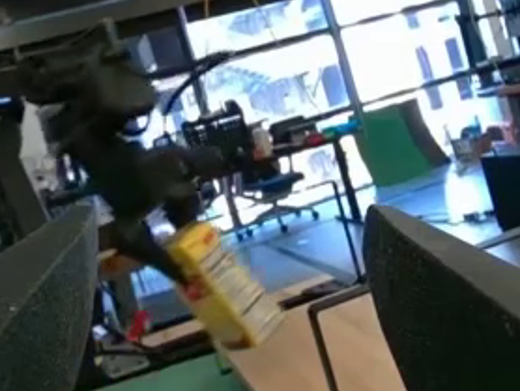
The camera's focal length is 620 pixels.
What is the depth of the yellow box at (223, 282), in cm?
61.1
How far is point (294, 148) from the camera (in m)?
3.848
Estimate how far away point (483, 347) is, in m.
0.072
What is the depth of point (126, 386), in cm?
75.3
